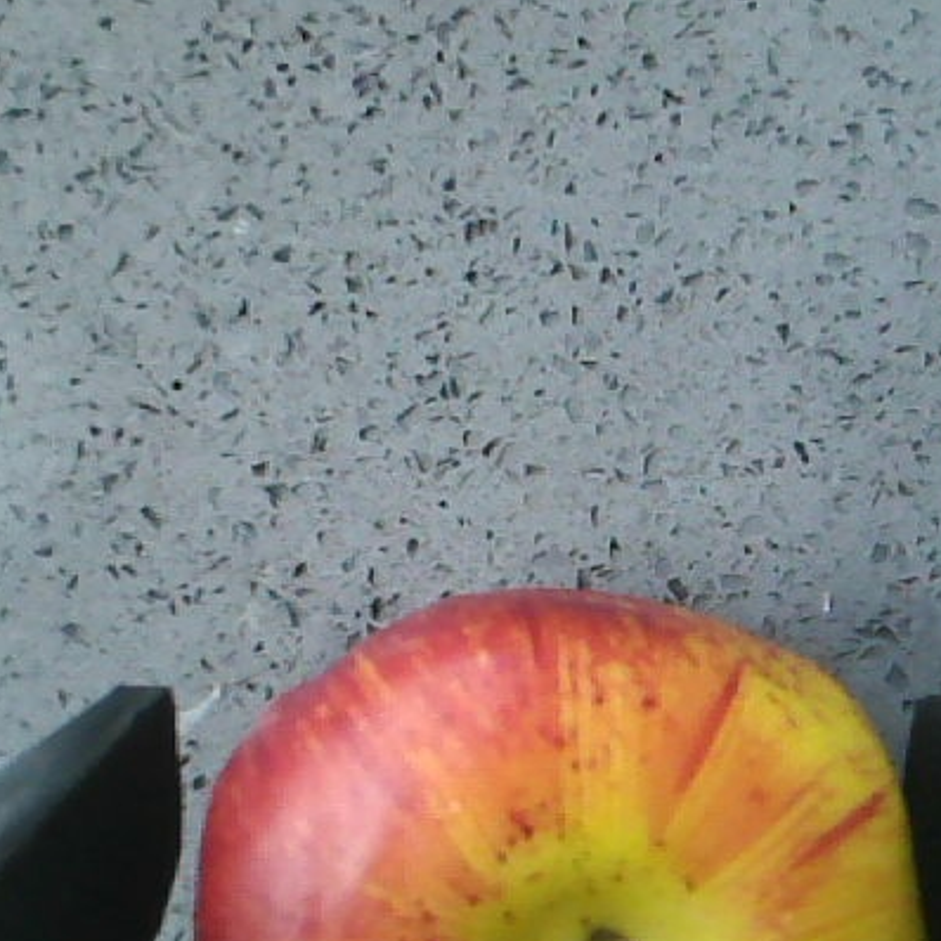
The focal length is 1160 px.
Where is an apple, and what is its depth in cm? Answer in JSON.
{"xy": [570, 840], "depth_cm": 8.8}
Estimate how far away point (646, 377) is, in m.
0.156
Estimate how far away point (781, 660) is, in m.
0.100
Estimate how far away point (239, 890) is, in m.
0.090
